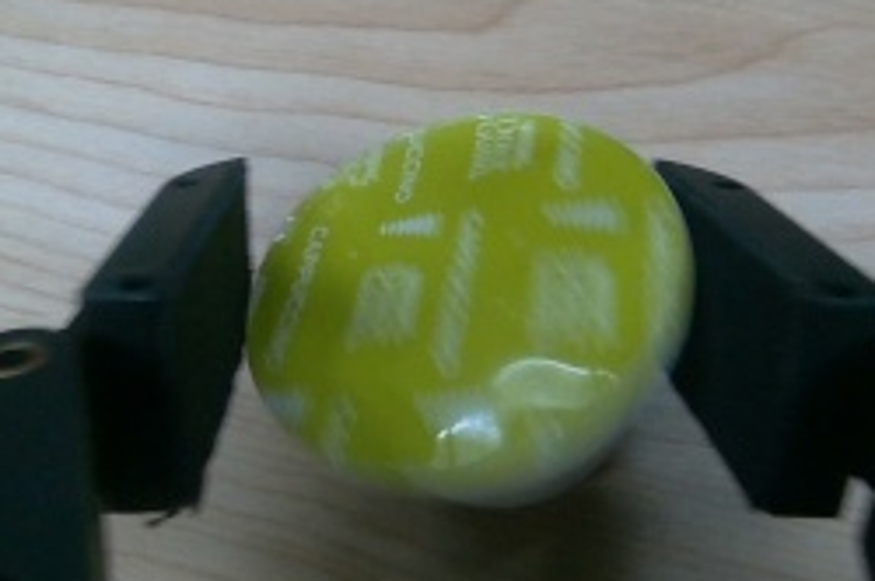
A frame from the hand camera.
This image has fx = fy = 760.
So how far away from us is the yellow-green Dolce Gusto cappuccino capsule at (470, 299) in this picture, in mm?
~77 mm.
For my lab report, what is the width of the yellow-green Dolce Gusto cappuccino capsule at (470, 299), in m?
~0.043 m.
